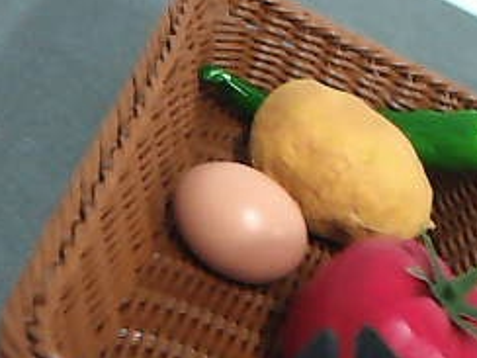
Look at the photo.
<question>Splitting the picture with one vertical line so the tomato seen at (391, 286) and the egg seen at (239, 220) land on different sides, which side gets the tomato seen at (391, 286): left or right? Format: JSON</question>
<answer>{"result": "right"}</answer>
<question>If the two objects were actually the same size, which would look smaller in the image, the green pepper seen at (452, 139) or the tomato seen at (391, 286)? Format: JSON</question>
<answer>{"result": "the green pepper"}</answer>
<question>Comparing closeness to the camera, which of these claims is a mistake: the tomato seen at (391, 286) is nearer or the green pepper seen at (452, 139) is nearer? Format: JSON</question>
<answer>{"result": "the green pepper is nearer"}</answer>
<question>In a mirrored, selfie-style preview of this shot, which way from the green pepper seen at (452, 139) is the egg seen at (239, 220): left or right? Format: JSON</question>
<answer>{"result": "right"}</answer>
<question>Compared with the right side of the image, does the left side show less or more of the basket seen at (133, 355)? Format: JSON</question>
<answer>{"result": "more"}</answer>
